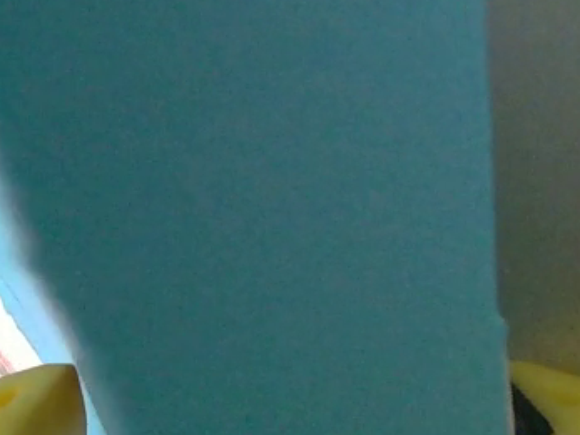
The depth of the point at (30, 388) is 83 mm.
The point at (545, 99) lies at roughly 72 mm from the camera.
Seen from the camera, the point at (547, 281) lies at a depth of 85 mm.
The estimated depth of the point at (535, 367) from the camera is 89 mm.
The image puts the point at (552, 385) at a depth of 84 mm.
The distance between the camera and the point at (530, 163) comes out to 78 mm.
